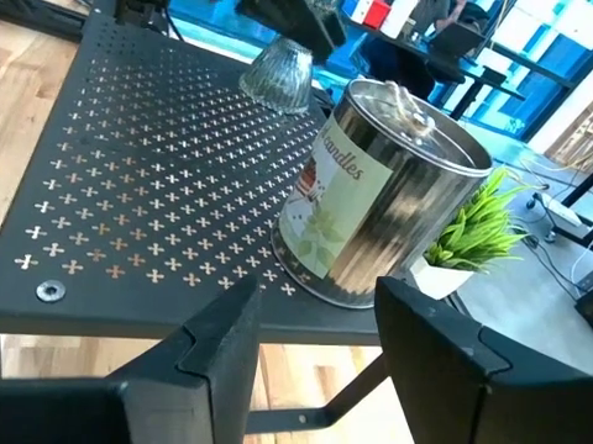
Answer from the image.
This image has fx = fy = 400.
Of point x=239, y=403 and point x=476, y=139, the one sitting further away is point x=476, y=139.
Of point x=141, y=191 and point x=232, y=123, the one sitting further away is point x=232, y=123.
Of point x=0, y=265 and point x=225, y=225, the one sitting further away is point x=225, y=225.
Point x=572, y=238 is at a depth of 295.3 centimeters.
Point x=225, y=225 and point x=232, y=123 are 11.8 centimeters apart.
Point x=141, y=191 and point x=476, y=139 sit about 17.1 centimeters from each other.
